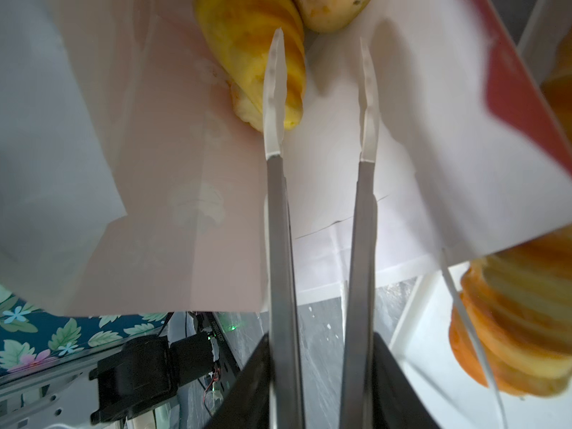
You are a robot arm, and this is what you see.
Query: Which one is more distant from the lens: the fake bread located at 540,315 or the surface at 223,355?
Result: the surface at 223,355
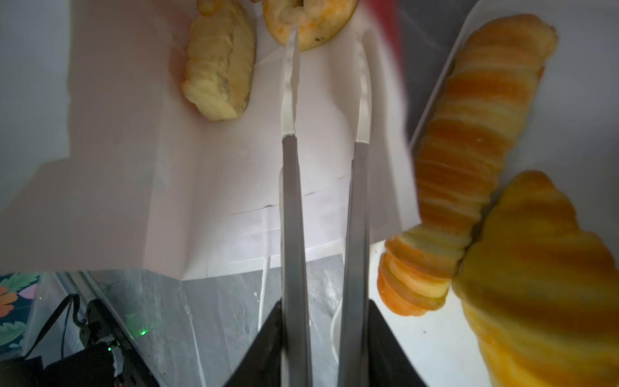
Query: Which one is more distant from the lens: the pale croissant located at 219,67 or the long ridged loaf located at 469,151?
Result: the pale croissant
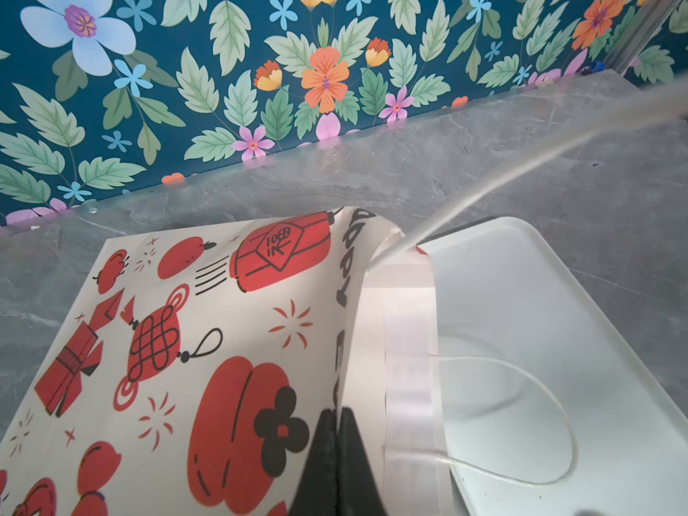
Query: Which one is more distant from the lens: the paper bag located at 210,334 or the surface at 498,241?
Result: the surface at 498,241
